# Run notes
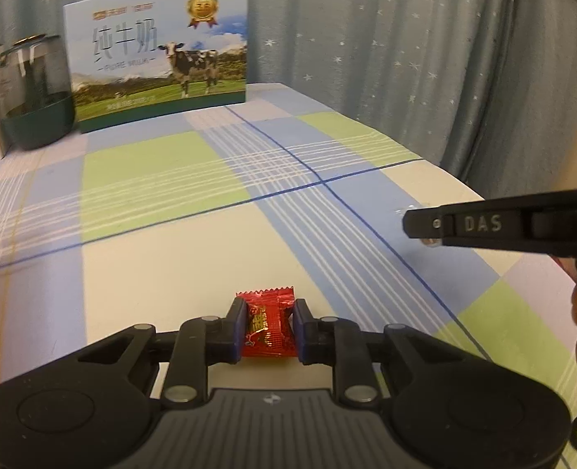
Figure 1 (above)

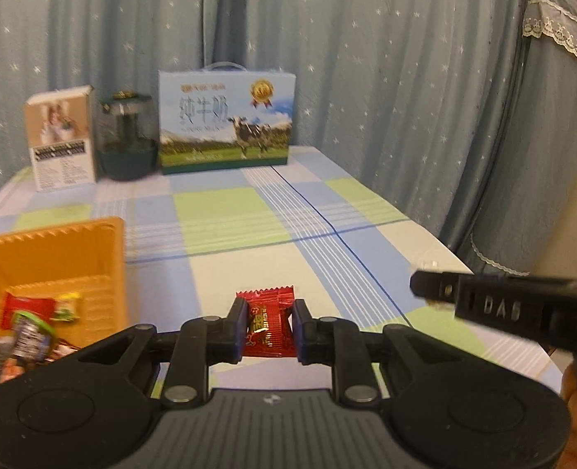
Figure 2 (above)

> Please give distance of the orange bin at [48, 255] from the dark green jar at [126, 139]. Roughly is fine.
31 centimetres
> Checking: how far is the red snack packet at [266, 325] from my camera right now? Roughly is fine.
14 centimetres
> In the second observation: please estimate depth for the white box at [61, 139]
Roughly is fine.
45 centimetres
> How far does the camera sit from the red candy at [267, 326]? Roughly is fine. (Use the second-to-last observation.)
14 centimetres
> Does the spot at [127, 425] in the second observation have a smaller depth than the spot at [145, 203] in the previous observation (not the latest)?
Yes
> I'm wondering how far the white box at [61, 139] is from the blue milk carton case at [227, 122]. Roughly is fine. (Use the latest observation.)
34 centimetres
